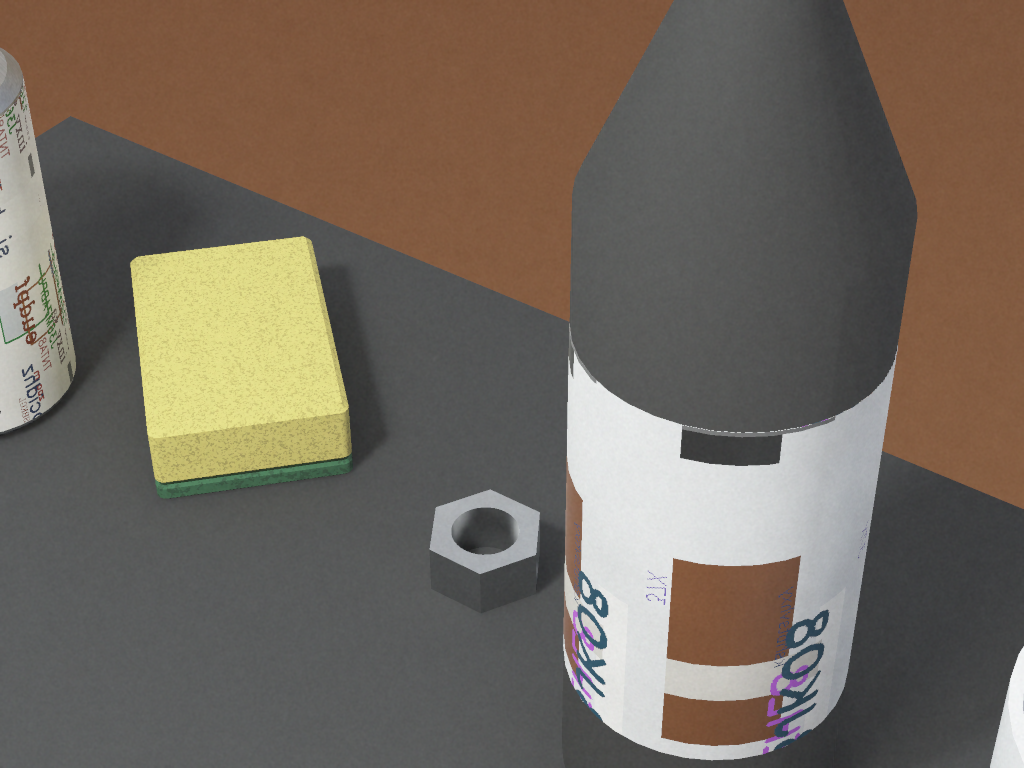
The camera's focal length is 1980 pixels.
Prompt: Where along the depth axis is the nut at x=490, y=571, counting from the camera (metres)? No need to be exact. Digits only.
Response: 0.59

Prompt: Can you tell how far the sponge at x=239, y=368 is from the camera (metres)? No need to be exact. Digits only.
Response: 0.64

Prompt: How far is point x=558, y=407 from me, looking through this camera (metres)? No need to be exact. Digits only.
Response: 0.67

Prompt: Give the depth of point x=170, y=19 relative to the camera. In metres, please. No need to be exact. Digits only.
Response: 2.63

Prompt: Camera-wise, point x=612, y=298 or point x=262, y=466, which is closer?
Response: point x=612, y=298

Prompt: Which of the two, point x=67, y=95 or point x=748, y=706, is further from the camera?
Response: point x=67, y=95

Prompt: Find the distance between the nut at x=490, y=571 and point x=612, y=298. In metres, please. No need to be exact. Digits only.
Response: 0.18

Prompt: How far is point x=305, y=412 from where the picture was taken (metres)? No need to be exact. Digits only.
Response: 0.62

